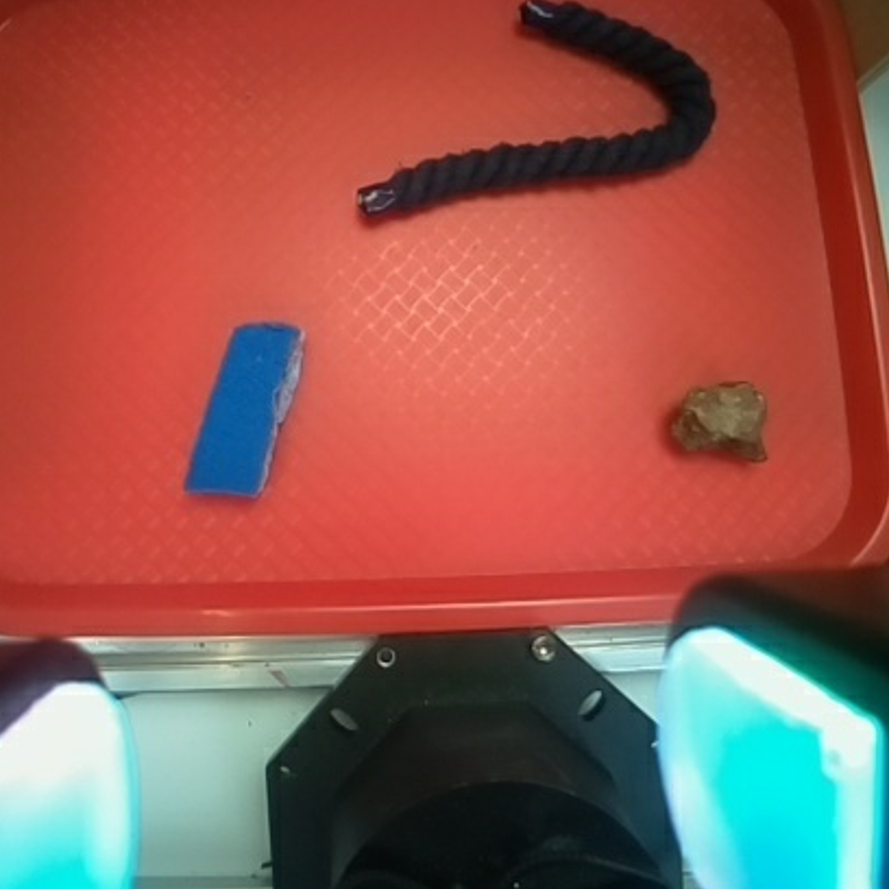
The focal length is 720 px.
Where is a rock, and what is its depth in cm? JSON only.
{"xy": [722, 419], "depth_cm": 26.5}
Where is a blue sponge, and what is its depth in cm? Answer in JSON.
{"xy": [249, 408], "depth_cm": 27.3}
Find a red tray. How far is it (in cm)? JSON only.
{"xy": [70, 188], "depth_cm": 29.9}
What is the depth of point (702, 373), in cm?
29.5
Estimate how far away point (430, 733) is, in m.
0.23
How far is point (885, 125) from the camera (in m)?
0.31
